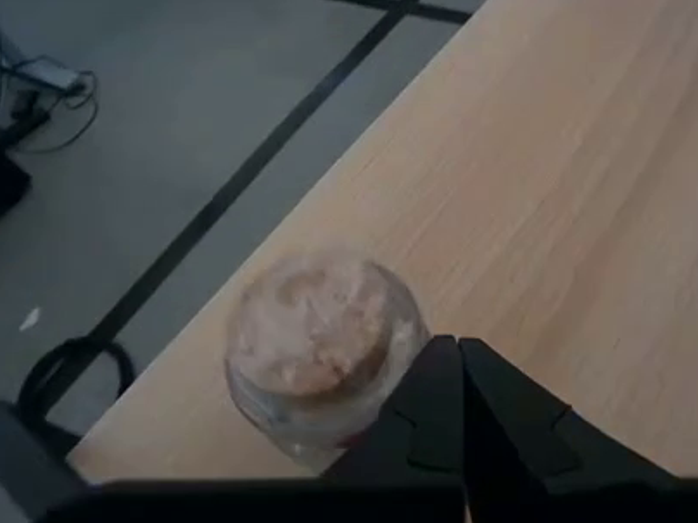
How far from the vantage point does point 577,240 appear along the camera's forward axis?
0.524ft

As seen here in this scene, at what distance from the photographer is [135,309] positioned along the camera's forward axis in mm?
1448

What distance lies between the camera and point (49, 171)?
1.879m

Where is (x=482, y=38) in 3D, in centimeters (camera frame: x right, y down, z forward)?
(5.5, -9.1, 22.3)

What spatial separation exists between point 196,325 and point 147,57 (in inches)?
86.20

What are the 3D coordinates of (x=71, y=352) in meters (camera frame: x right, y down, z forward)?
(-0.666, 0.223, 1.427)

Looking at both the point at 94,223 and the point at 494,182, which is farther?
the point at 94,223

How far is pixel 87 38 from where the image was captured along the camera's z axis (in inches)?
91.31

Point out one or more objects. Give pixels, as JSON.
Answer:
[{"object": "small jar", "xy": [323, 352]}]

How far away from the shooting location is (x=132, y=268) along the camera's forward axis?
1.534 m

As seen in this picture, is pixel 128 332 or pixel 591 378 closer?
pixel 591 378

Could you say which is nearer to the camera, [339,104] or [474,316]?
[474,316]

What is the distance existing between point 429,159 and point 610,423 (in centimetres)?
10.5

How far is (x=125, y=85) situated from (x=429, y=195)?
212.1cm

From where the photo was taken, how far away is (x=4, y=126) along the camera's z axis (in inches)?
81.19

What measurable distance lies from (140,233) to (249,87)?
23.89 inches

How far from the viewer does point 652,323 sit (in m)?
0.140

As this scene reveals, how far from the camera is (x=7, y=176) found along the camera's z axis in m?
1.769
